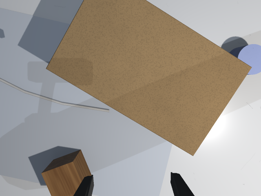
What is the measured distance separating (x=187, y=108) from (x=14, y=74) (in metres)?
0.268

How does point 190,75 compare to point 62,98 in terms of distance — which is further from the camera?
point 62,98

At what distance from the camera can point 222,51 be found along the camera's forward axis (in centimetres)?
24.7

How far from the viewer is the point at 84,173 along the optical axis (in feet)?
1.097

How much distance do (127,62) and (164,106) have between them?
66mm

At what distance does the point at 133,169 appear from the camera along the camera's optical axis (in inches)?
14.08

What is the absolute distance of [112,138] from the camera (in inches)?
13.84

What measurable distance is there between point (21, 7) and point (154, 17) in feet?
0.712

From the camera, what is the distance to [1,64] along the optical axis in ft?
1.110

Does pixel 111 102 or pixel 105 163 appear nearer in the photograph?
pixel 111 102

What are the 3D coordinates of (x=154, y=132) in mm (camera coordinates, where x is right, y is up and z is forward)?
(28, -41, 258)

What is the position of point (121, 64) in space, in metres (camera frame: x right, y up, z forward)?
(-0.010, 0.038, 0.249)

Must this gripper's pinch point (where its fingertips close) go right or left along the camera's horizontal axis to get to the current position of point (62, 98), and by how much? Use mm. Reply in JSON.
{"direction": "left", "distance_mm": 108}

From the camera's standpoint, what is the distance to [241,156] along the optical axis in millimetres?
356

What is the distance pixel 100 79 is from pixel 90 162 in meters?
0.169

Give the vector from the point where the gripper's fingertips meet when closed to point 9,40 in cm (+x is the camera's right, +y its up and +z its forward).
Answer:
(-18.8, 12.8, 22.9)

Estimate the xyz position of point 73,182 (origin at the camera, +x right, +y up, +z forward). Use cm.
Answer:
(-8.1, -12.0, 30.9)

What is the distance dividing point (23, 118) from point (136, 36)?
23.0 centimetres

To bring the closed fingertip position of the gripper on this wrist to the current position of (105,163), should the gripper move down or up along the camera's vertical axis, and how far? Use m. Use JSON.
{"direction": "down", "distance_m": 0.069}

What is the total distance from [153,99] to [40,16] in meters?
0.221

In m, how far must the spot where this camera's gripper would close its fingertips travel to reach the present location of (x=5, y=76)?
0.315

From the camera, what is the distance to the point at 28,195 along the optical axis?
36.5 cm

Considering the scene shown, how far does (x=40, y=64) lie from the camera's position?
1.109ft

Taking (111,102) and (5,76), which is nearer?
(111,102)

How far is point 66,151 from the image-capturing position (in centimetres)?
35.4
